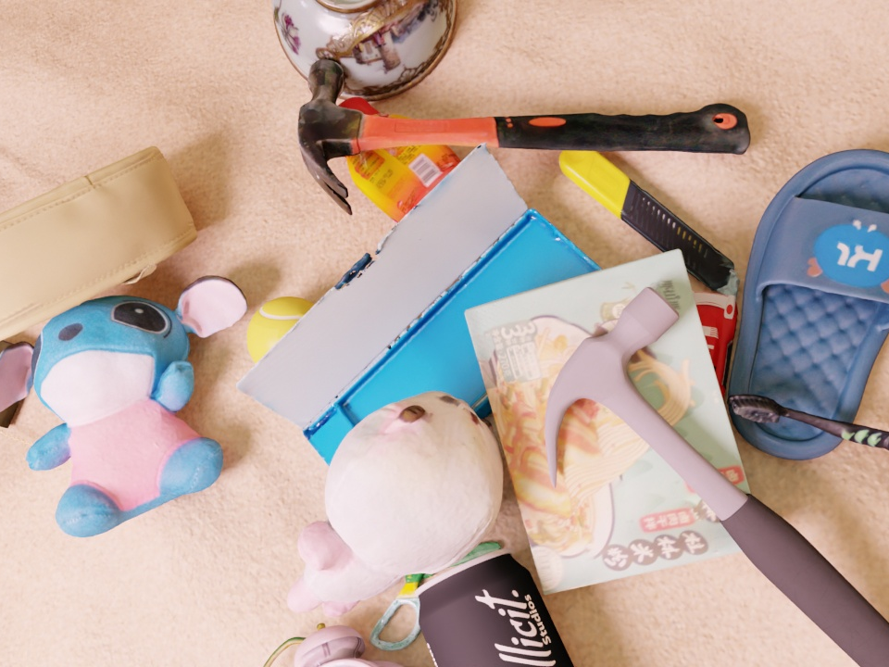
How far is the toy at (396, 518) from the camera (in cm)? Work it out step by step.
Edge pixels: (465, 402), (291, 610)
Physical size across the line of sight ≈ 17.5 cm
Apparent size = sqrt((465 - 291)^2 + (610 - 402)^2) = 271 px
Focal length ≈ 850 px
Depth = focal length * physical size / apparent size = 850 * 17.5 / 271 = 54.9 cm
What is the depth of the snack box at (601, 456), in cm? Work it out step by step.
Edge pixels: (572, 278), (655, 570)
Physical size across the line of sight ≈ 19.8 cm
Apparent size = sqrt((655 - 572)^2 + (570 - 278)^2) = 304 px
Depth = focal length * physical size / apparent size = 850 * 19.8 / 304 = 55.4 cm
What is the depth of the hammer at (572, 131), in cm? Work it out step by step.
Edge pixels: (304, 105), (743, 153)
Physical size across the line of sight ≈ 33.0 cm
Apparent size = sqrt((743 - 304)^2 + (153 - 105)^2) = 442 px
Depth = focal length * physical size / apparent size = 850 * 33.0 / 442 = 63.5 cm
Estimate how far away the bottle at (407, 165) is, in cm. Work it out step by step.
Edge pixels: (340, 102), (432, 189)
Physical size across the line of sight ≈ 10.2 cm
Apparent size = sqrt((432 - 340)^2 + (189 - 102)^2) = 127 px
Depth = focal length * physical size / apparent size = 850 * 10.2 / 127 = 68.3 cm
